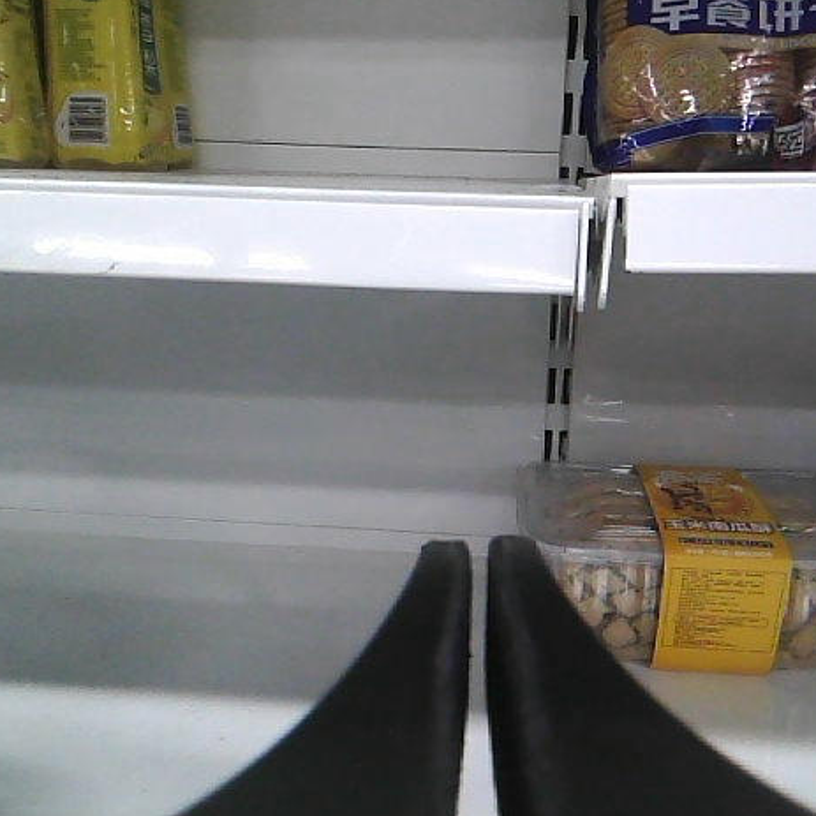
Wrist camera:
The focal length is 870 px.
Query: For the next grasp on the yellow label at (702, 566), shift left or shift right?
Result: right
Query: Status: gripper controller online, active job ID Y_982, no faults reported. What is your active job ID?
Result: Y_982
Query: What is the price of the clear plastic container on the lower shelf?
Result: Can't tell from the photo
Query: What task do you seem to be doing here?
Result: Picking or stocking items on store shelves
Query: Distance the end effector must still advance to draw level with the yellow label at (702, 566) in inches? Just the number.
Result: 13.1
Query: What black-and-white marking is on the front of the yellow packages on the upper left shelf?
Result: A barcode
